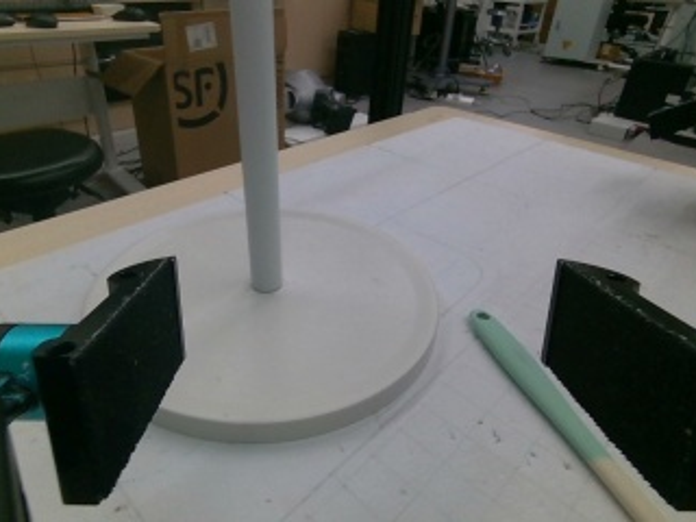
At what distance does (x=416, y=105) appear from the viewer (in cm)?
313.2

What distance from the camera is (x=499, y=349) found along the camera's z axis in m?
0.261

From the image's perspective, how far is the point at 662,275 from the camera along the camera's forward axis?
35.2cm

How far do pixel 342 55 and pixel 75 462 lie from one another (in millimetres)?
3501

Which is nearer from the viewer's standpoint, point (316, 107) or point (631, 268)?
point (631, 268)

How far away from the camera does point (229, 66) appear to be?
1615 millimetres

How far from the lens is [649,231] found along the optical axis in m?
0.412

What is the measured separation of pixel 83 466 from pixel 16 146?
121.2 centimetres

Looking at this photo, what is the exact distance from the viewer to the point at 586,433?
0.723 feet

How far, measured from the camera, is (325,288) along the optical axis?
0.288m

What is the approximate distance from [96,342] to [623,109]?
339.2 cm

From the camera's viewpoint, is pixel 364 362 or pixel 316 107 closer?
pixel 364 362

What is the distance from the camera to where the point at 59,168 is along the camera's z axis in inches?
37.36

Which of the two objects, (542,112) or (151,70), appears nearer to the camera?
(151,70)

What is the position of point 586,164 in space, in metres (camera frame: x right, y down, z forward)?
(0.267, -0.109, 0.547)

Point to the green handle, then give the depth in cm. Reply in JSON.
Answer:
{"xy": [529, 377], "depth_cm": 24.5}

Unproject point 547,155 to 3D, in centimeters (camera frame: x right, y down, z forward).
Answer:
(23.1, -12.3, 56.4)

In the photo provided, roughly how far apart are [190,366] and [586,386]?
0.182m
